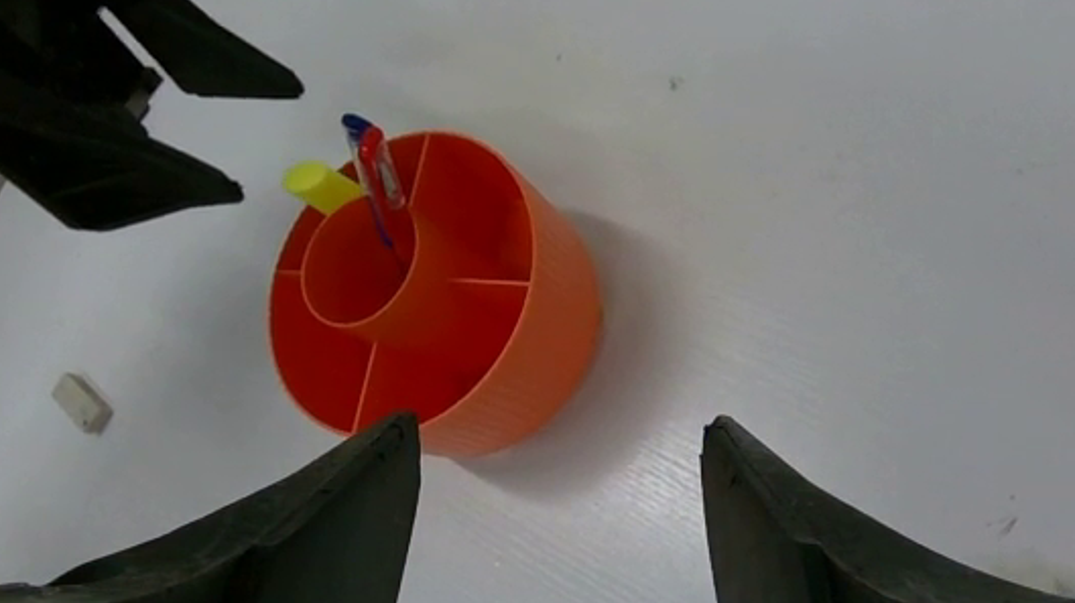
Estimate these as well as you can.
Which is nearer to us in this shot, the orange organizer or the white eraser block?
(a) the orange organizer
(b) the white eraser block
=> a
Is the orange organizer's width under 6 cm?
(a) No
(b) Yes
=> a
